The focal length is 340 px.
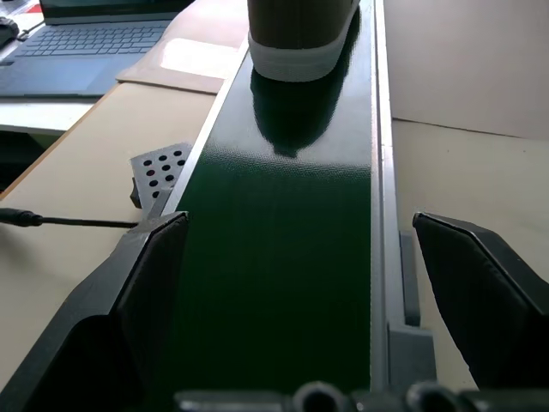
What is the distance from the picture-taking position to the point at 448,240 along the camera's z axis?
0.278ft

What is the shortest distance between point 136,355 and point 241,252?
76 mm

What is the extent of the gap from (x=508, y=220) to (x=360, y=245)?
124mm

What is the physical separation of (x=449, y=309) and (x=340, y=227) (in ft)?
0.206

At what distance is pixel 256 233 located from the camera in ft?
0.476

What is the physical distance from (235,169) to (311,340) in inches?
3.53

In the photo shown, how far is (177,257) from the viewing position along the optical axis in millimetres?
91

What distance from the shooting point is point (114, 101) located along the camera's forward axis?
296mm

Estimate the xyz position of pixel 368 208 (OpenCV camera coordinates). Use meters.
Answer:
(0.041, 0.000, 0.149)

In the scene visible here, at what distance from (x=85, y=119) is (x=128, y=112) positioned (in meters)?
0.039

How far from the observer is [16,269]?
0.663 feet

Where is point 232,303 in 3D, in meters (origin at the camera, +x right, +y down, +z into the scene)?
(-0.016, 0.036, 0.127)

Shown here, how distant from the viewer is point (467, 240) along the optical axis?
0.252 ft

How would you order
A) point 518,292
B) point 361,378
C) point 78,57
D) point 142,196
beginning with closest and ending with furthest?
point 518,292 < point 361,378 < point 142,196 < point 78,57

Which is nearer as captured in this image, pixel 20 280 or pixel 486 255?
pixel 486 255

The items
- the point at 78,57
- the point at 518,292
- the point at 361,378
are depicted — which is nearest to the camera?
the point at 518,292

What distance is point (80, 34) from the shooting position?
476mm

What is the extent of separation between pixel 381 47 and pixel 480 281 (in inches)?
8.07

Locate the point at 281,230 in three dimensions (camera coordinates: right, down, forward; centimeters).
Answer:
(0.3, 1.0, 14.5)

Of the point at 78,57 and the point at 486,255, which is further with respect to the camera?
the point at 78,57

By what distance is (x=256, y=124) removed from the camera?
190mm

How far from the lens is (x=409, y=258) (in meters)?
0.132

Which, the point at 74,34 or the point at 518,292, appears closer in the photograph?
the point at 518,292
